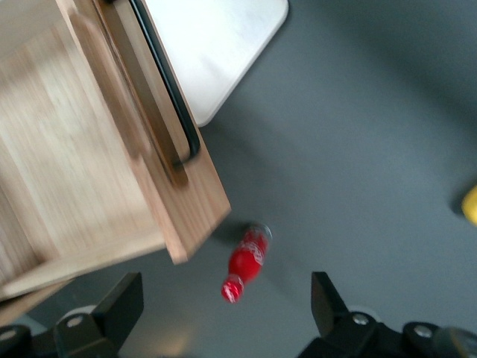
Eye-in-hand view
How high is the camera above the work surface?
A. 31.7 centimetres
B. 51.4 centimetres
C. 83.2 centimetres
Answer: B. 51.4 centimetres
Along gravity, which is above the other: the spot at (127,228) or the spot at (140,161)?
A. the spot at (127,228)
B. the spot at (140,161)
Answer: B. the spot at (140,161)
